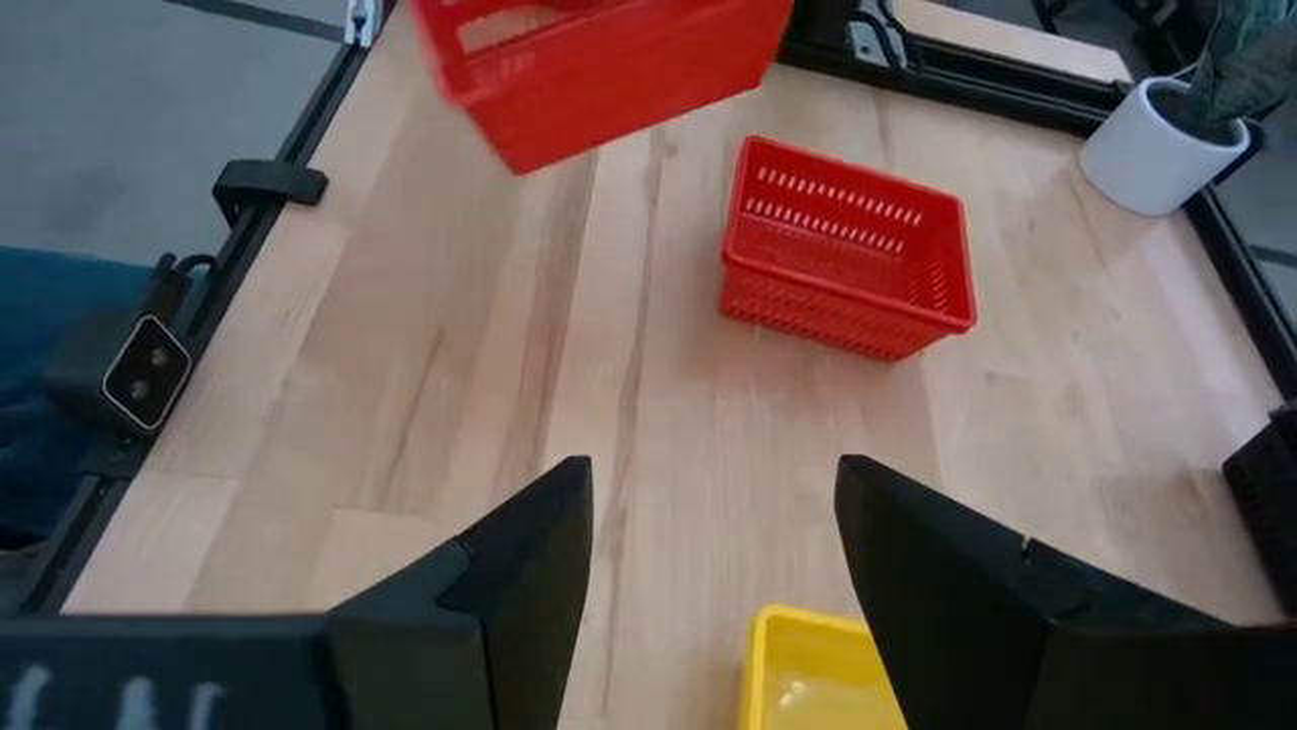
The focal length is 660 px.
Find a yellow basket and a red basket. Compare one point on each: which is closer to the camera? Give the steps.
Yellow basket: pixel (817, 688), depth ≈ 30.4 cm
Red basket: pixel (844, 256), depth ≈ 46.5 cm
Compare the depths: 30.4 < 46.5
Closer to the camera: yellow basket
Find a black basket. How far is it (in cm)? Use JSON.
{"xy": [1259, 467], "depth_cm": 40.2}
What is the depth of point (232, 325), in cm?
35.1
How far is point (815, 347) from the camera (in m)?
0.421
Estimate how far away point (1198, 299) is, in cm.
52.4
